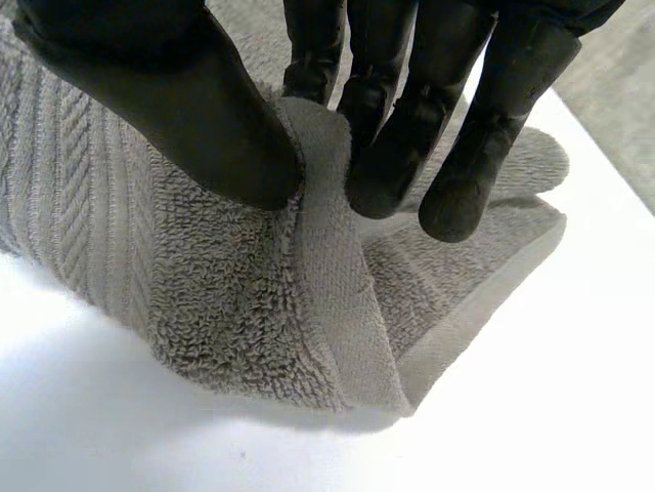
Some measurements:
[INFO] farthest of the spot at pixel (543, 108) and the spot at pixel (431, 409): the spot at pixel (543, 108)
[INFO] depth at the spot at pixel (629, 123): 53.4 centimetres
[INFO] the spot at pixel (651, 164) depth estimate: 52.1 centimetres
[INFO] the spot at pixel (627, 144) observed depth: 53.9 centimetres
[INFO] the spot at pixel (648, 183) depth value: 52.6 centimetres
